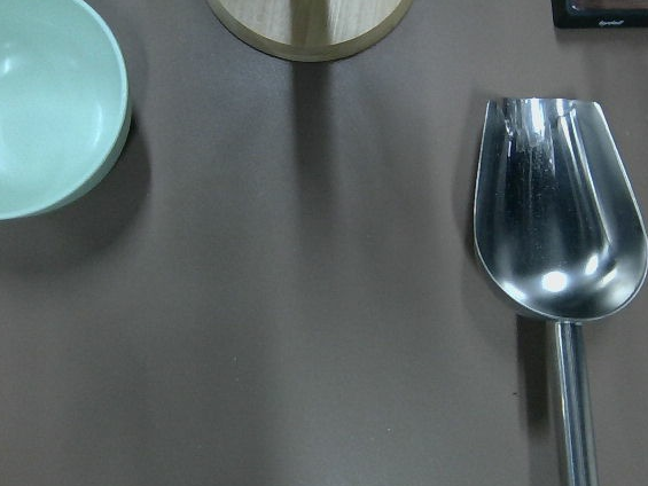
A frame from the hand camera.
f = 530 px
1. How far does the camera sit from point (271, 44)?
33.7 cm
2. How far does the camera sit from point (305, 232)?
33.1 cm
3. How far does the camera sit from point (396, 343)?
32.6 cm
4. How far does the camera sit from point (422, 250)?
33.2 cm
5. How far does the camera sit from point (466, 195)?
33.7 cm
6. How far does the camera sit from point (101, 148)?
32.1 cm
